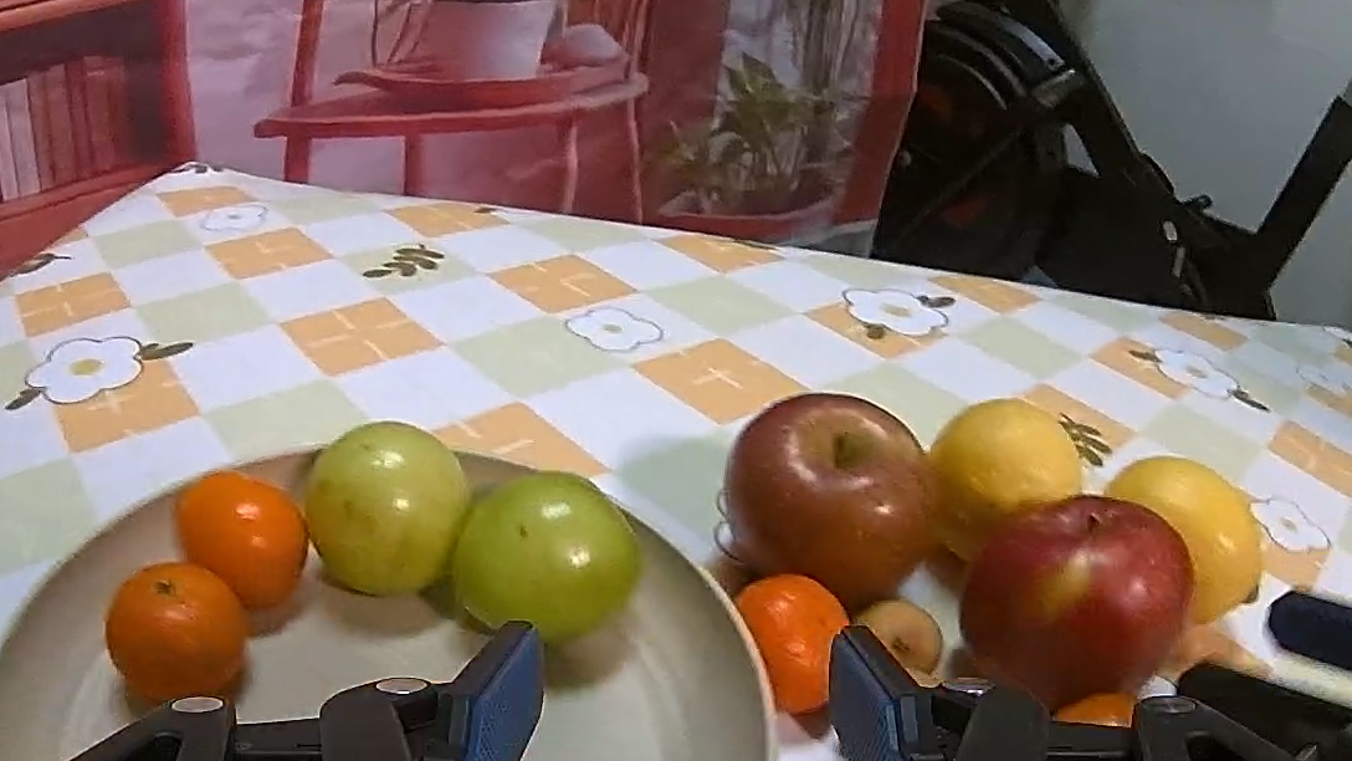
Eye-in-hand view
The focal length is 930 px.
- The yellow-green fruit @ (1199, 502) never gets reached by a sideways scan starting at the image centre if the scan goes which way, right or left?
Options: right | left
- left
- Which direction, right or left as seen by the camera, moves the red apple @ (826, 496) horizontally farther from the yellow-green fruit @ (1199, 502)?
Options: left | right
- left
